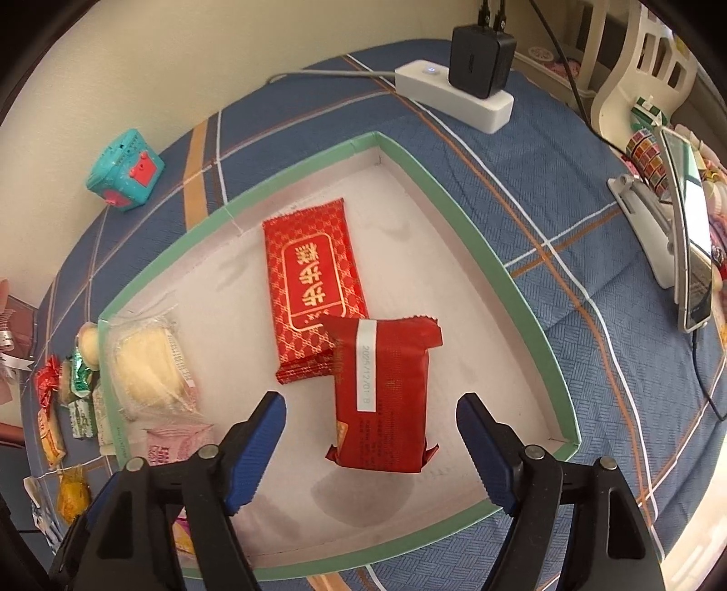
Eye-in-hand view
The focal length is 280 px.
Question: If I'm looking through this camera, how far away is the spot at (311, 147)?
(1) 413 millimetres
(2) 206 millimetres
Answer: (2)

Question: From where this photo was taken, how far away is the spot at (241, 197)?
(1) 347 millimetres
(2) 39 millimetres
(3) 167 millimetres
(4) 81 millimetres
Answer: (3)

Question: checking depth order, the spot at (516, 291) or the spot at (257, 335) nearer the camera?
(1) the spot at (257, 335)
(2) the spot at (516, 291)
Answer: (2)

Question: What's the additional depth of the spot at (502, 195) compared with the spot at (390, 414)?
(1) 55 millimetres
(2) 93 millimetres
(3) 157 millimetres
(4) 265 millimetres
Answer: (1)

Question: Range to the spot at (535, 503)?
(1) 48 millimetres
(2) 76 millimetres
Answer: (1)

Question: How much is the distance from the spot at (311, 147) to the spot at (535, 503)?
(1) 60 millimetres
(2) 562 millimetres
(3) 126 millimetres
(4) 267 millimetres
Answer: (4)

